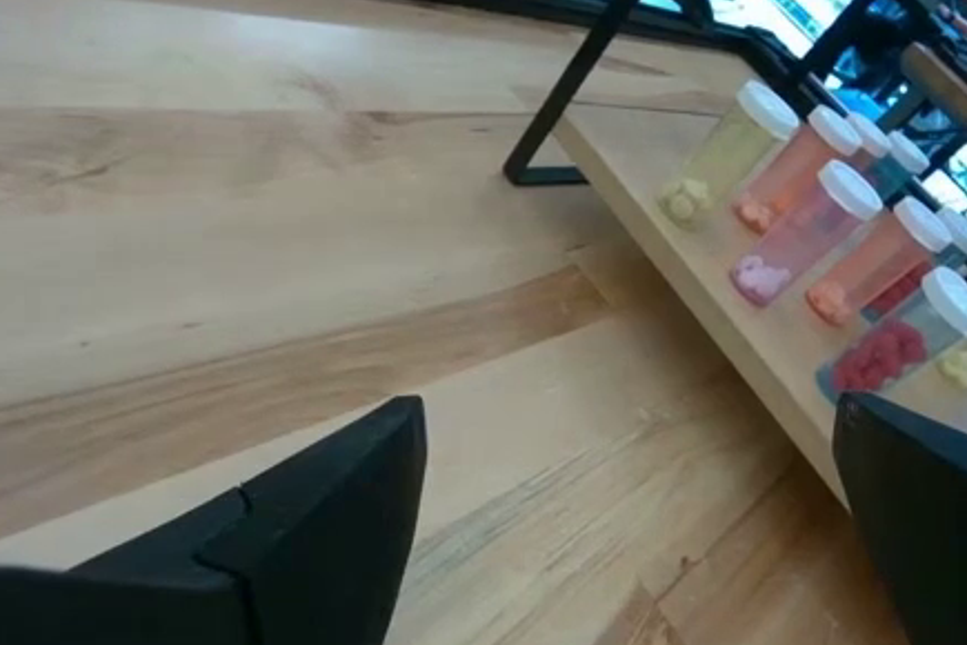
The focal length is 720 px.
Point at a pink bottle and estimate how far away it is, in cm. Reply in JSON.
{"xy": [836, 207], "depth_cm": 27.0}
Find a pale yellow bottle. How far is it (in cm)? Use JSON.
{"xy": [759, 125], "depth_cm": 27.7}
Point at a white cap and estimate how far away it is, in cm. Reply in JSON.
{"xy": [954, 303], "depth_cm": 24.9}
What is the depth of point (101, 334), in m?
0.186
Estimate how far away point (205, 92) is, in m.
0.264
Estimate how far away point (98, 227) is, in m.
0.206
